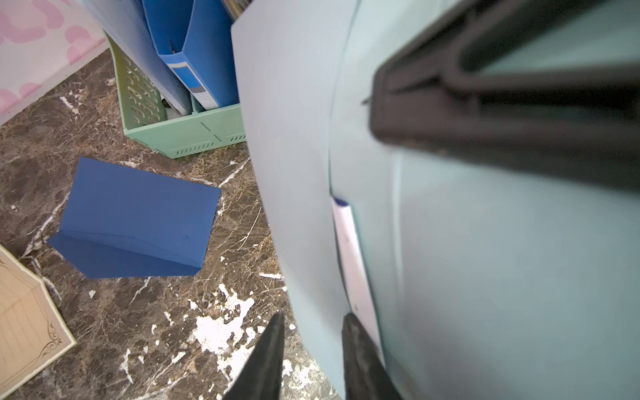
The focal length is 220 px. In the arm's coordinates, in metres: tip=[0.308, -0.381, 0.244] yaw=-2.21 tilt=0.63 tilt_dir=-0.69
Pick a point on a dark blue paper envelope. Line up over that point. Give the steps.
Dark blue paper envelope: pixel (136, 224)
Going straight down, the gripper lands at: (307, 263)
Gap right in the image ≈ -0.251 m
Gap up in the image ≈ 0.055 m
Image right, in the arm's axes = (cos(yaw), sin(yaw)) = (cos(-2.21), sin(-2.21)) = (-0.597, -0.803)
Image up, in the arm's axes = (-sin(yaw), cos(yaw)) = (0.803, -0.597)
Move = gap right × image right + gap up × image up = -0.251 × (-0.597, -0.803) + 0.055 × (0.803, -0.597) = (0.194, 0.169) m
Target = tip + move = (0.308, -0.381) + (0.194, 0.169) = (0.502, -0.212) m
Distance to move = √(0.194² + 0.169²) = 0.257 m
Lined up before the move (within 0.02 m)? 0.257 ≥ 0.02, so no
